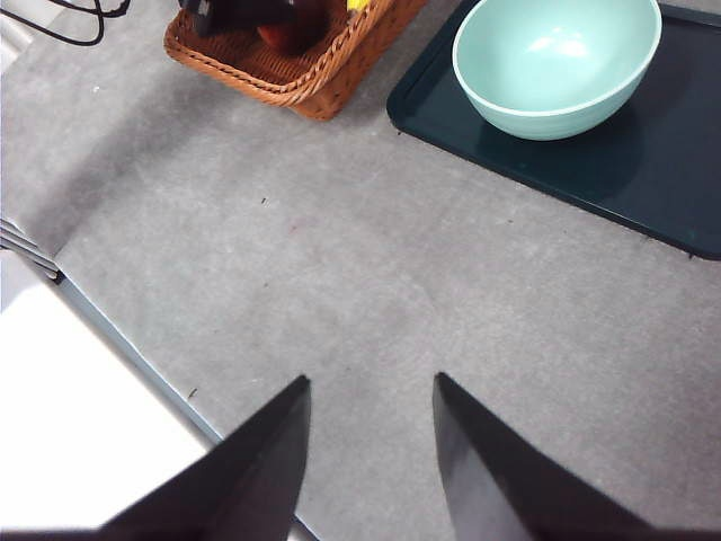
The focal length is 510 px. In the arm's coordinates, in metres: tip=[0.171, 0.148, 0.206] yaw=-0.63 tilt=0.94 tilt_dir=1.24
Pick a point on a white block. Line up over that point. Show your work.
White block: at (68, 428)
Where the gripper would land: (494, 482)
Offset right in the image ≈ -0.309 m
Offset up in the image ≈ 0.045 m
Image right, in the arm's axes = (cos(yaw), sin(yaw)) = (cos(-0.63), sin(-0.63)) = (0.808, -0.589)
Image up, in the arm's axes = (-sin(yaw), cos(yaw)) = (0.589, 0.808)
Move = offset right · image right + offset up · image up = -0.309 · (0.808, -0.589) + 0.045 · (0.589, 0.808) = (-0.223, 0.218) m
New position = tip + move = (0.171, 0.148) + (-0.223, 0.218) = (-0.052, 0.366) m
Length of the move = √((-0.223)² + 0.218²) = 0.312 m
Lined up before the move (within 0.02 m)? 0.312 ≥ 0.02, so no
